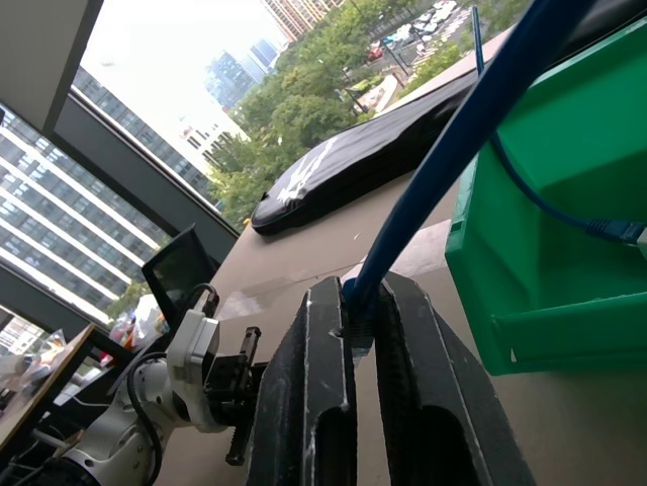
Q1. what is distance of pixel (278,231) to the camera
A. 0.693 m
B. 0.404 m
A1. A

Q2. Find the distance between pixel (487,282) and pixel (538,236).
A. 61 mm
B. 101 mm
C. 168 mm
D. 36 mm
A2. B

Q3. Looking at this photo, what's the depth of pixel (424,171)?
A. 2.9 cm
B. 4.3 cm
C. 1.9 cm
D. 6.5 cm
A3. D

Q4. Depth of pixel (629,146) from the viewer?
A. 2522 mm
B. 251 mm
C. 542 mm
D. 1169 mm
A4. B

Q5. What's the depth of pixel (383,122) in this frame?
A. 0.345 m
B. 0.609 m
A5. B

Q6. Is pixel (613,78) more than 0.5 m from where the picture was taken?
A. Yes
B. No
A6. B

